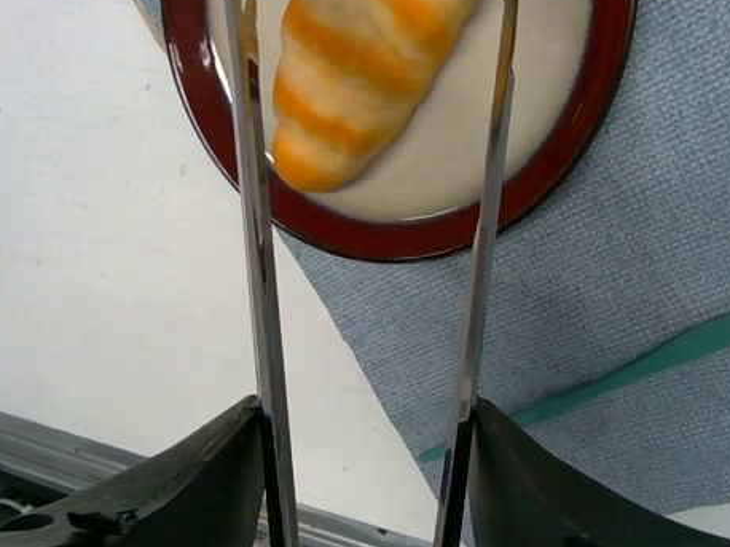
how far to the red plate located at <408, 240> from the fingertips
Close to 0.151 m.

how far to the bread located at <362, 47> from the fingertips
Close to 0.152 m.

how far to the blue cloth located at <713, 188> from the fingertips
Close to 0.179 m.

